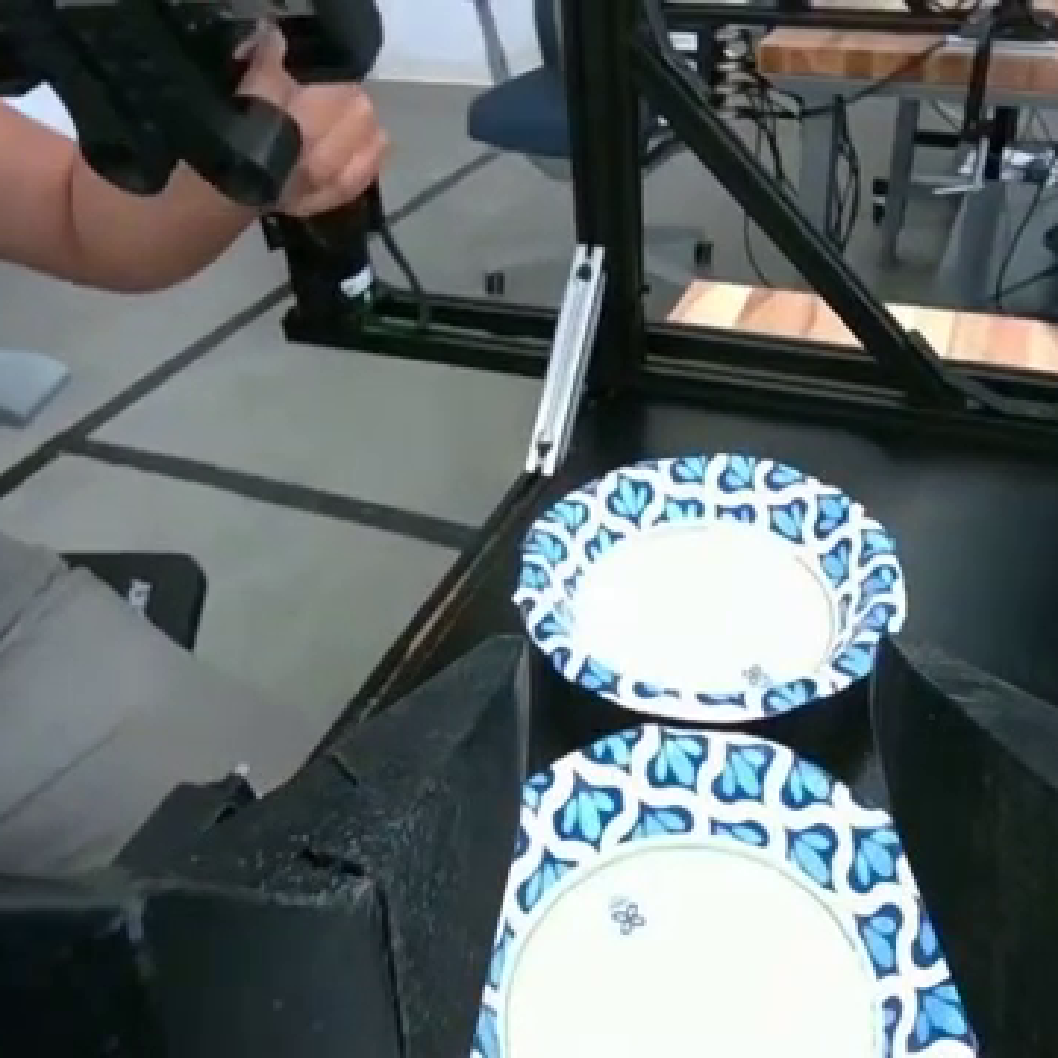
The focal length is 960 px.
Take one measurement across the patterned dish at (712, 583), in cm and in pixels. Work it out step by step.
Real size ≈ 18.4 cm
Edges: (518, 587), (903, 587)
Size in the image = 903 - 518 = 385 px
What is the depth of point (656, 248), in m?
2.889
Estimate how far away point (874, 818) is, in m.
0.351
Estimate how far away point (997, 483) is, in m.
0.580
